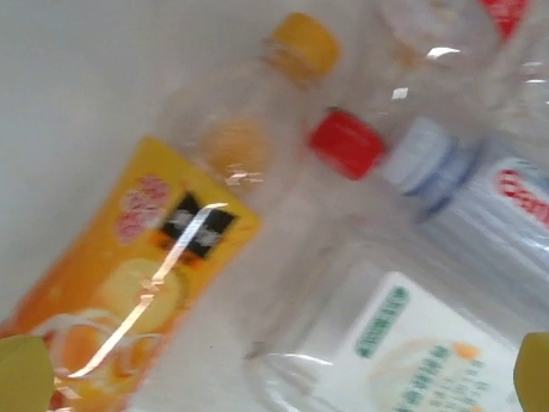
After a 90-degree counterclockwise rotation of the image, is the red-capped bottle located at <347, 143> positioned below or above the yellow-capped bottle located at <149, 269>?
above
Suppose something hits the red-capped bottle located at <347, 143> on the side opposite the yellow-capped bottle located at <149, 269>. Does the red-capped bottle located at <347, 143> move left or right in the image?
left
